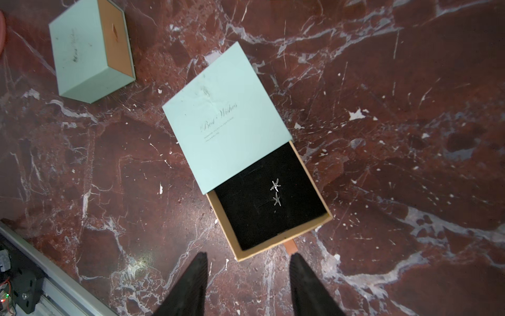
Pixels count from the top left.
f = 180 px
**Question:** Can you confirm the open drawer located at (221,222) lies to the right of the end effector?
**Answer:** No

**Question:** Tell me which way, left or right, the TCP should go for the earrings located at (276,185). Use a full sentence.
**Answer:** Relative to the gripper, the earrings located at (276,185) is on the right.

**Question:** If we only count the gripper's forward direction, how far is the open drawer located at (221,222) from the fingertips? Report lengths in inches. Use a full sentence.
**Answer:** Only counting the approach direction, the open drawer located at (221,222) is forward of the fingertip plane by 2.2 in.

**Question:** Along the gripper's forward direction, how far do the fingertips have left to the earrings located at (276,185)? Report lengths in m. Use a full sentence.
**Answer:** The gripper's remaining advance to be level with the earrings located at (276,185) is 0.068 m.

